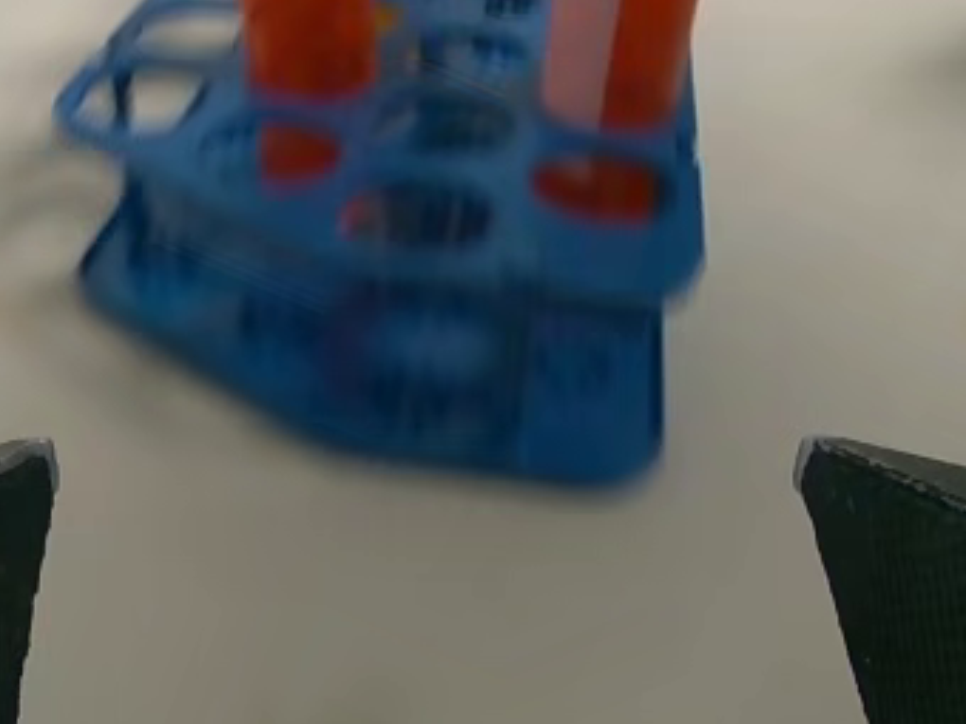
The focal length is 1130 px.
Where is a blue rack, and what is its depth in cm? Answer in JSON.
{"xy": [504, 271], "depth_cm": 18.7}
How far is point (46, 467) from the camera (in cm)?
9.9
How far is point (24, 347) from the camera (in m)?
0.24
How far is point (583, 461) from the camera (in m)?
0.21
